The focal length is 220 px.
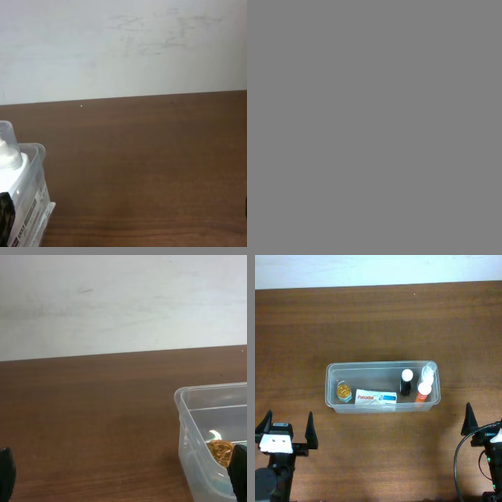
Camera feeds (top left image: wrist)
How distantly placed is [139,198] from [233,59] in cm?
46.1

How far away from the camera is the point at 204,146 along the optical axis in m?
0.406

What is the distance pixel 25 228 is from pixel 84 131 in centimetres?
28.8

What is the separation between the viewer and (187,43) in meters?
0.558

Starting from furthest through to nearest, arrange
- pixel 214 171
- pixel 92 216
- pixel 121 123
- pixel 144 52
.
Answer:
1. pixel 144 52
2. pixel 121 123
3. pixel 214 171
4. pixel 92 216

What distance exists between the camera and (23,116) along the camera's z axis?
0.564 m

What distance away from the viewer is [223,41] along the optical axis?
55.5cm

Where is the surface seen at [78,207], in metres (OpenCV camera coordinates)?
(-0.062, 0.115, 0.304)

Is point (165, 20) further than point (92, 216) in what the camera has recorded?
Yes

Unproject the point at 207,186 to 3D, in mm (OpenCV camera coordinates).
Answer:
(121, 91, 322)

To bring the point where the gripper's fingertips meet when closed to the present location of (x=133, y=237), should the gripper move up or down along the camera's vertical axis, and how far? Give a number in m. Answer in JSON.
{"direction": "down", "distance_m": 0.099}

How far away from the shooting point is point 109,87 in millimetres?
613

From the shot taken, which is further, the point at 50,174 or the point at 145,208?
the point at 50,174

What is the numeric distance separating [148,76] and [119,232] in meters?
0.426

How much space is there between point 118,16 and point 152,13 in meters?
0.082

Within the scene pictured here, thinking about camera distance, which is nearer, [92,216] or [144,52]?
[92,216]

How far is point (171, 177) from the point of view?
342mm

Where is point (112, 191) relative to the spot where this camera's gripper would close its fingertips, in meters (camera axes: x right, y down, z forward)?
(-0.015, 0.065, 0.232)

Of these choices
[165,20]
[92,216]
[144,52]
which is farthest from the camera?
[144,52]

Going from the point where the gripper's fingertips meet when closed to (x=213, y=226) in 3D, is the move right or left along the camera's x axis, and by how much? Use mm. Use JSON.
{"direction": "right", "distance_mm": 109}

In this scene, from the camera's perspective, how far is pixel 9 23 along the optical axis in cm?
53.4

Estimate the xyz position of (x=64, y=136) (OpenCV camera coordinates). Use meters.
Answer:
(-0.124, 0.027, 0.468)

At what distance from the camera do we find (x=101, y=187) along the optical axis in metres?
0.335

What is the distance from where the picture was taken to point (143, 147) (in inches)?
16.28

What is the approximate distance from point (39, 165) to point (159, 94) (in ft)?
1.477

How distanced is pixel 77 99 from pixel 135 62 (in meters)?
0.191

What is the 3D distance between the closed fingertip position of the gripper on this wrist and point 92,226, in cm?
20.9
